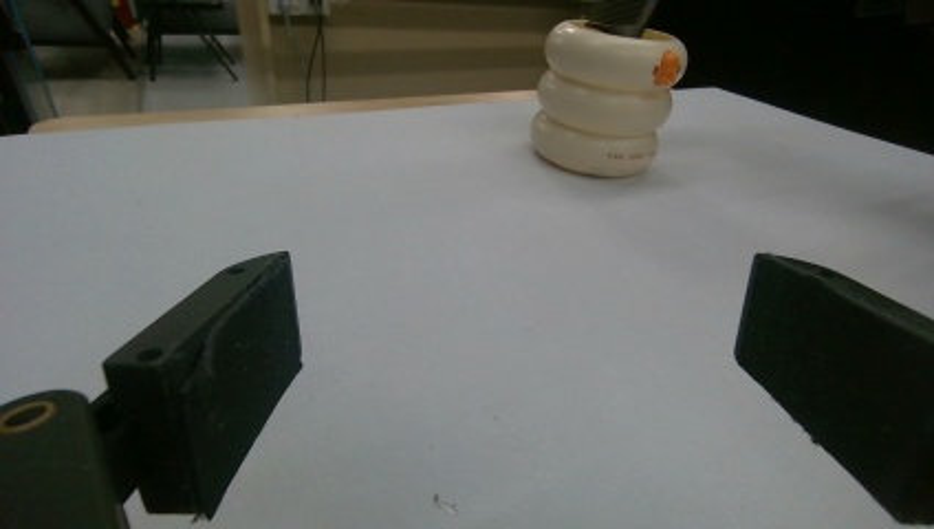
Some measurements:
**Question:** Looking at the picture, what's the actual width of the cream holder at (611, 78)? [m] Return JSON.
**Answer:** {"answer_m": 0.097}

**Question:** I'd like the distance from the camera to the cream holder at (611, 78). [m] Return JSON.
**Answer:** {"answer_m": 0.326}

